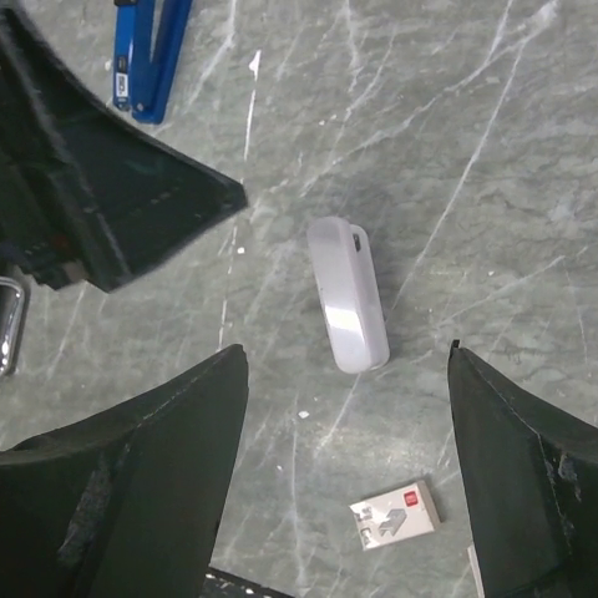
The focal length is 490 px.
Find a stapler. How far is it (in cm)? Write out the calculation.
Pixel: (146, 56)
Opposite edges: (112, 59), (176, 62)
Apparent size = sqrt((176 - 112)^2 + (62 - 59)^2) = 64 px
Actual size ≈ 5.3 cm
Depth = focal length * actual size / apparent size = 490 * 5.3 / 64 = 40.6 cm
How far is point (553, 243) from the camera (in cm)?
31.5
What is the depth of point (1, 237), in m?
0.18
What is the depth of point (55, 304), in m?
0.48
